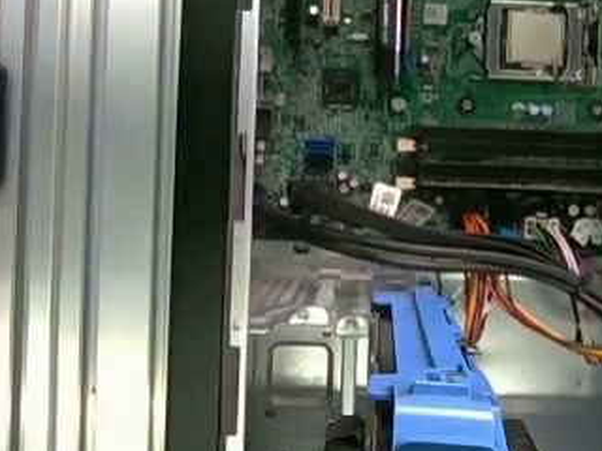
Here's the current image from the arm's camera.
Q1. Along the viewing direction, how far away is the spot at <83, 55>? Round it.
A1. 44 centimeters

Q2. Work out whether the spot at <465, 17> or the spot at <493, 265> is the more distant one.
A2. The spot at <465, 17>

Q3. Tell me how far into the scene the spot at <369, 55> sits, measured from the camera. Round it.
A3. 41 centimeters

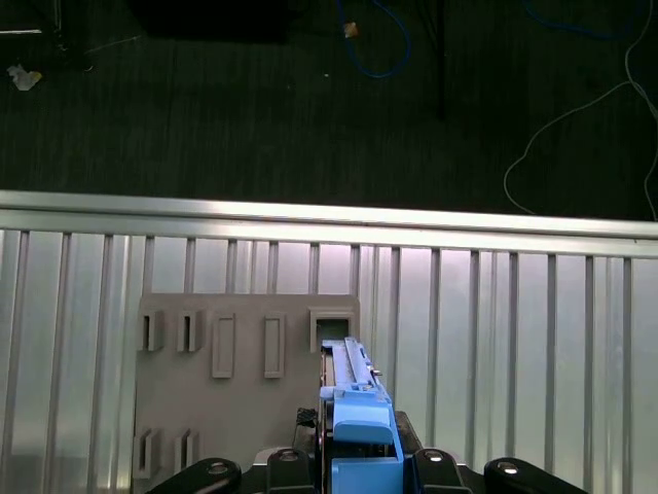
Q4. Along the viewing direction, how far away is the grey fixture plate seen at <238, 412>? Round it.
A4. 37 centimeters

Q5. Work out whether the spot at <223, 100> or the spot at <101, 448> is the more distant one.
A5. The spot at <223, 100>

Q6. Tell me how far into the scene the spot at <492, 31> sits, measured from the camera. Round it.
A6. 128 centimeters

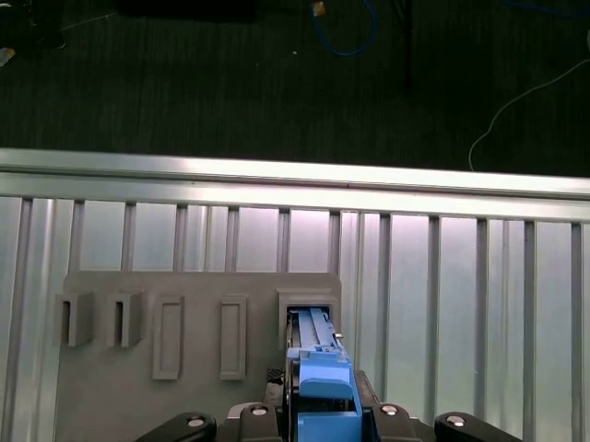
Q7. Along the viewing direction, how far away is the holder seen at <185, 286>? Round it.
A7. 27 centimeters

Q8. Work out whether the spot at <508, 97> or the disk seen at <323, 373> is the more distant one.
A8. The spot at <508, 97>

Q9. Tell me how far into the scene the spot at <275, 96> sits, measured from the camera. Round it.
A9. 112 centimeters

